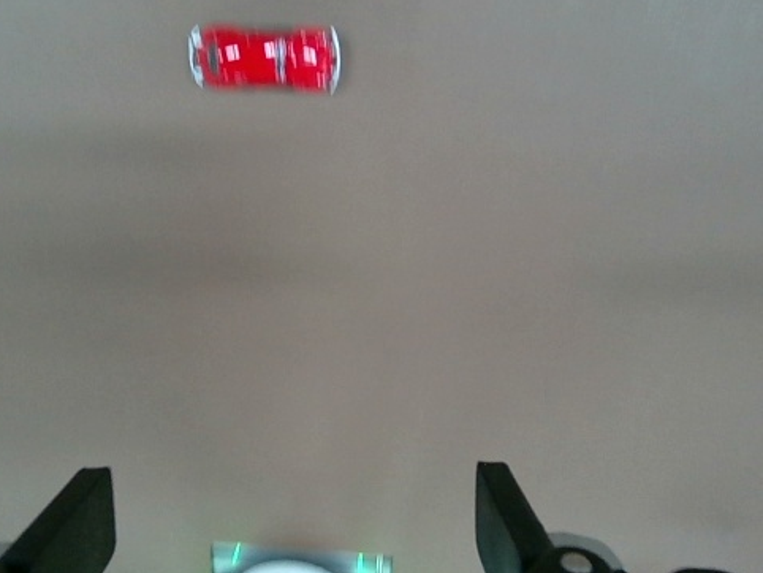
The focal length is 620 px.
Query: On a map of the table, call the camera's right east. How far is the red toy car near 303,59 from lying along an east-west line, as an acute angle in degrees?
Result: about 2°
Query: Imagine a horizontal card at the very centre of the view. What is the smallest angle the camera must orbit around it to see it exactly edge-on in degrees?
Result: about 66°
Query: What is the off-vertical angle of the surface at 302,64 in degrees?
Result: about 79°
